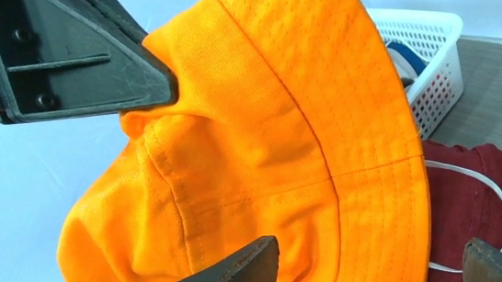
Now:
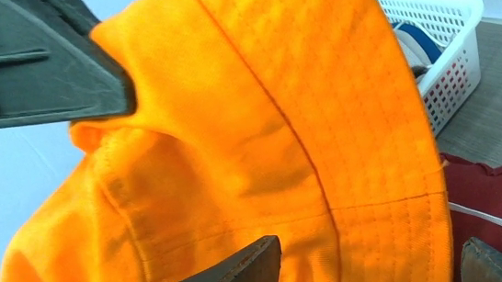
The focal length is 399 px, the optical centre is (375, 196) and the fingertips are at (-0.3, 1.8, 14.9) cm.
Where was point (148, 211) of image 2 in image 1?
[186, 180]
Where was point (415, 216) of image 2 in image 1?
[399, 177]
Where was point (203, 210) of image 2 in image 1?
[228, 181]
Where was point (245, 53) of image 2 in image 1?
[264, 51]
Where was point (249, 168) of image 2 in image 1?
[267, 141]
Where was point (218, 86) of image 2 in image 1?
[242, 77]
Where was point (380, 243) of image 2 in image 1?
[371, 202]
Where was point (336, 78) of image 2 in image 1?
[335, 68]
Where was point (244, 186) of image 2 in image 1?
[262, 157]
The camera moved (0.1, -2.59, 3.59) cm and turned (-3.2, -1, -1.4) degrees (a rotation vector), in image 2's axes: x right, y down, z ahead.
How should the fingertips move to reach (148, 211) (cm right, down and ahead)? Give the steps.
Match in image 1: (186, 180)
Lens distortion: small
Without the rotation = (186, 180) rotated by (3.2, 1, 1.4) degrees = (194, 153)
Disparity in y = 153 - 211 = -58 px
Pixels from centre = 153 - 196 = -43 px
Depth = (focal length * move down - pixels from centre * move ahead) / disparity = (399 * (-2.59) - (-43) * 3.59) / (-58) = (-1033.41 - (-154.37)) / (-58) = -879.04 / (-58) = 15.2 cm
Right of the camera = (x - centre x) * depth / focal length = (148 - 375) * 15.2 / 399 = -8.6 cm
Down from the camera = (y - centre y) * depth / focal length = (211 - 196) * 15.2 / 399 = 0.6 cm
Offset = (right, down, depth) - fingertips = (-8.6, 0.6, 15.2) - (-0.3, 1.8, 14.9) = (-8.3, -1.2, 0.3) cm
Would closing now pinch that exact spot? no
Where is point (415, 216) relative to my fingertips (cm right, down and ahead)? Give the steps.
Match in image 1: (399, 177)
Lens distortion: small
Without the rotation = (399, 177) rotated by (3.2, 1, 1.4) degrees = (407, 155)
Disparity in y = 155 - 216 = -61 px
Pixels from centre = 155 - 196 = -41 px
Depth = (focal length * move down - pixels from centre * move ahead) / disparity = (399 * (-2.59) - (-41) * 3.59) / (-61) = (-1033.41 - (-147.19)) / (-61) = -886.22 / (-61) = 14.5 cm
Right of the camera = (x - centre x) * depth / focal length = (415 - 375) * 14.5 / 399 = 1.5 cm
Down from the camera = (y - centre y) * depth / focal length = (216 - 196) * 14.5 / 399 = 0.7 cm
Offset = (right, down, depth) - fingertips = (1.5, 0.7, 14.5) - (-0.3, 1.8, 14.9) = (1.8, -1.1, -0.4) cm
Would closing now pinch that exact spot? maybe
